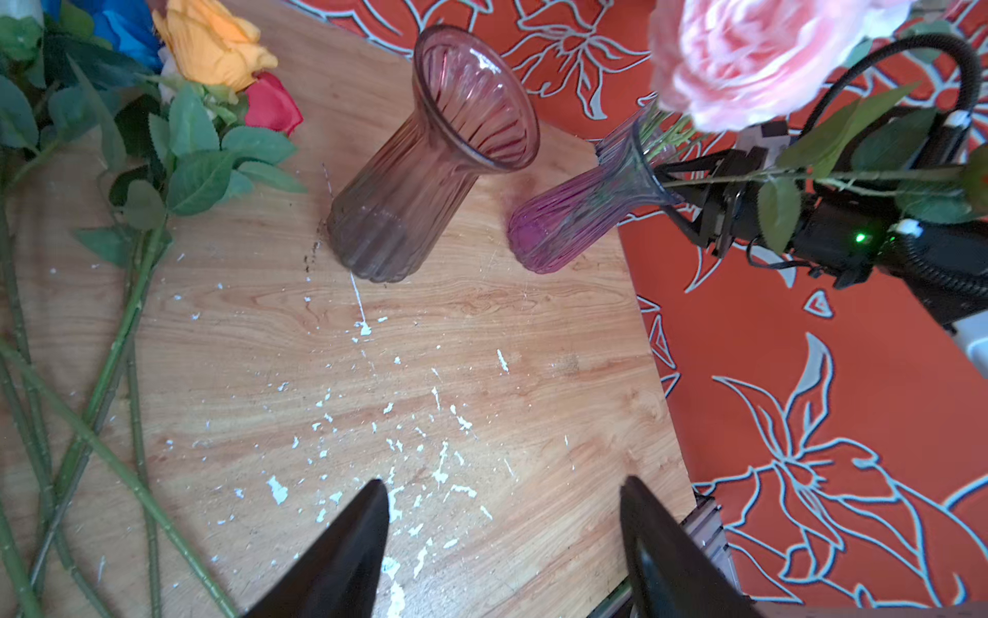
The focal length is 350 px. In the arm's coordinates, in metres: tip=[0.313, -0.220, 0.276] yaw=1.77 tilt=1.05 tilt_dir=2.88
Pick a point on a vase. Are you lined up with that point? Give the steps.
Vase: pixel (392, 237)
Where the gripper would land if lowered vertically: (302, 477)
Gap right in the image ≈ 0.017 m
Gap up in the image ≈ 0.175 m
Image right, in the arm's axes = (cos(yaw), sin(yaw)) = (cos(1.77), sin(1.77)) = (-0.198, 0.980)
Image up, in the arm's axes = (-sin(yaw), cos(yaw)) = (-0.980, -0.198)
Move = gap right × image right + gap up × image up = 0.017 × (-0.198, 0.980) + 0.175 × (-0.980, -0.198) = (-0.175, -0.018) m
Goal = tip + move = (0.313, -0.220) + (-0.175, -0.018) = (0.138, -0.238) m
Length of the move = √((-0.175)² + (-0.018)²) = 0.176 m
Lined up (within 0.02 m)? 0.176 ≥ 0.02, so no
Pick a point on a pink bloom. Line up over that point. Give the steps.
Pink bloom: pixel (272, 110)
Where the gripper would land if lowered vertically: (302, 477)
Gap right in the image ≈ -0.090 m
Gap up in the image ≈ 0.274 m
Image right, in the arm's axes = (cos(yaw), sin(yaw)) = (cos(1.77), sin(1.77)) = (-0.198, 0.980)
Image up, in the arm's axes = (-sin(yaw), cos(yaw)) = (-0.980, -0.198)
Move = gap right × image right + gap up × image up = -0.090 × (-0.198, 0.980) + 0.274 × (-0.980, -0.198) = (-0.251, -0.142) m
Goal = tip + move = (0.313, -0.220) + (-0.251, -0.142) = (0.062, -0.362) m
Length of the move = √((-0.251)² + (-0.142)²) = 0.288 m
Already lined up (within 0.02 m)? 0.288 ≥ 0.02, so no
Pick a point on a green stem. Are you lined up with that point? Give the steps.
Green stem: pixel (139, 485)
Where the gripper would land if lowered vertically: (302, 477)
Gap right in the image ≈ -0.093 m
Gap up in the image ≈ -0.002 m
Image right, in the arm's axes = (cos(yaw), sin(yaw)) = (cos(1.77), sin(1.77)) = (-0.198, 0.980)
Image up, in the arm's axes = (-sin(yaw), cos(yaw)) = (-0.980, -0.198)
Move = gap right × image right + gap up × image up = -0.093 × (-0.198, 0.980) + (-0.002) × (-0.980, -0.198) = (0.020, -0.091) m
Goal = tip + move = (0.313, -0.220) + (0.020, -0.091) = (0.333, -0.311) m
Length of the move = √(0.020² + (-0.091)²) = 0.093 m
Lined up (within 0.02 m)? 0.093 ≥ 0.02, so no
